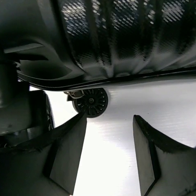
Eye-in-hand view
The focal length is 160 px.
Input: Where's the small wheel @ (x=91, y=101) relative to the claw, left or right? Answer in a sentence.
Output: Measured against the claw, the small wheel @ (x=91, y=101) lies left.
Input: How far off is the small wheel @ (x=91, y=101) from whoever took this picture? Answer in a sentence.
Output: The small wheel @ (x=91, y=101) appears at a camera distance of 258 mm.
